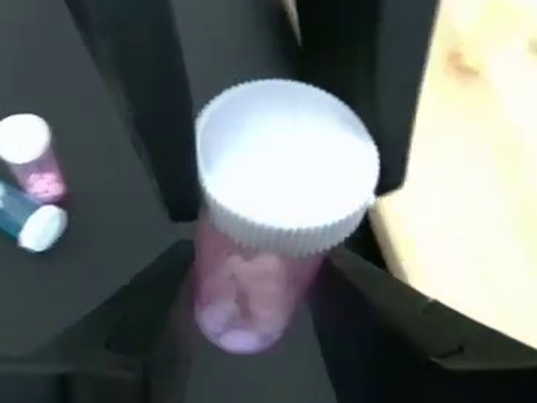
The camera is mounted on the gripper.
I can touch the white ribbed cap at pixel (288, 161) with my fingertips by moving zero centimetres right, three centimetres up and three centimetres back.
